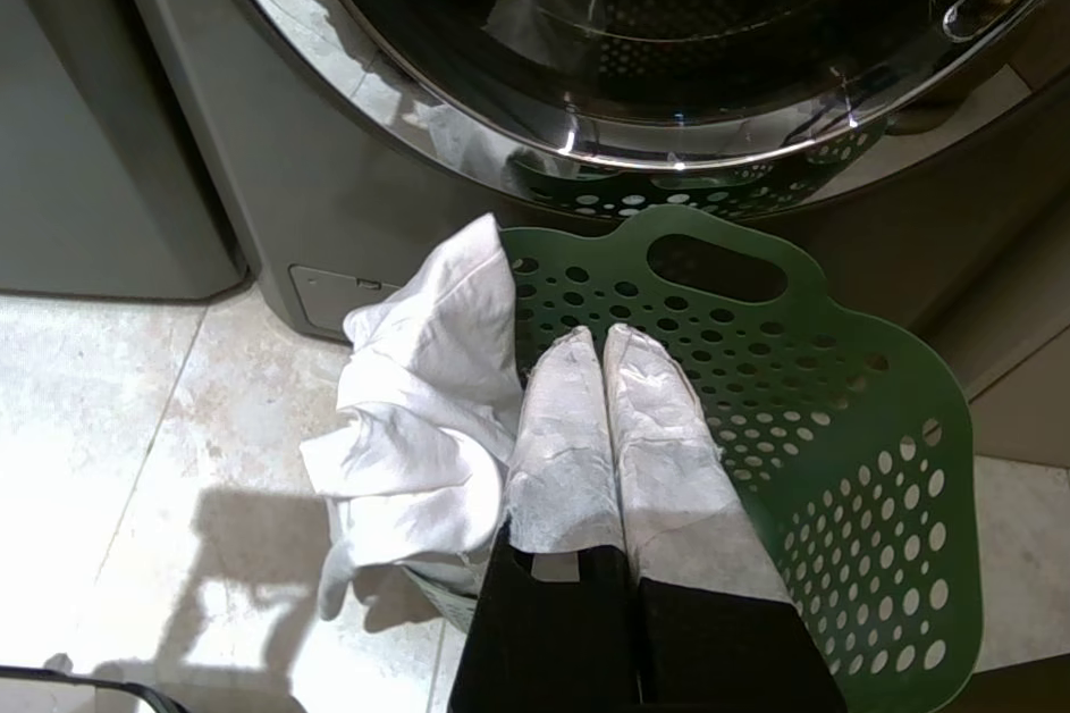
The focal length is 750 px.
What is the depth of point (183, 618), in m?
0.694
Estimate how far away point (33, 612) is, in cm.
68.7
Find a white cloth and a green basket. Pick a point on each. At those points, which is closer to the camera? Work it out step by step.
White cloth: at (403, 467), depth ≈ 43.8 cm
Green basket: at (836, 413), depth ≈ 63.0 cm
Comparison: 43.8 < 63.0
Closer: white cloth
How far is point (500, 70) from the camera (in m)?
0.497
